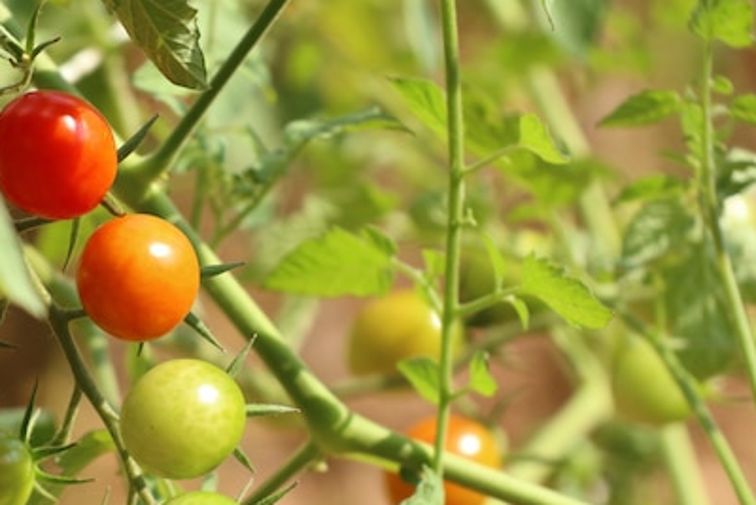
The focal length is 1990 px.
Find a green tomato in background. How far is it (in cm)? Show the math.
Position in the image: (182, 418)
Edges: (129, 449), (239, 386)
Size in the image = sqrt((239 - 129)^2 + (449 - 386)^2) = 127 px
Real size ≈ 2.5 cm
Depth = focal length * real size / size in the image = 1990 * 2.5 / 127 = 39.2 cm
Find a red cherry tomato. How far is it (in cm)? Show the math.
Position in the image: (51, 154)
Edges: (4, 108), (101, 199)
Size in the image = sqrt((101 - 4)^2 + (199 - 108)^2) = 133 px
Real size ≈ 2.6 cm
Depth = focal length * real size / size in the image = 1990 * 2.6 / 133 = 38.9 cm
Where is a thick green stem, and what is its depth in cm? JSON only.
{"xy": [739, 313], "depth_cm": 49.4}
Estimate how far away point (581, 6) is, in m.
0.601
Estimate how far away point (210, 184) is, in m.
0.512
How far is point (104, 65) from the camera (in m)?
0.632
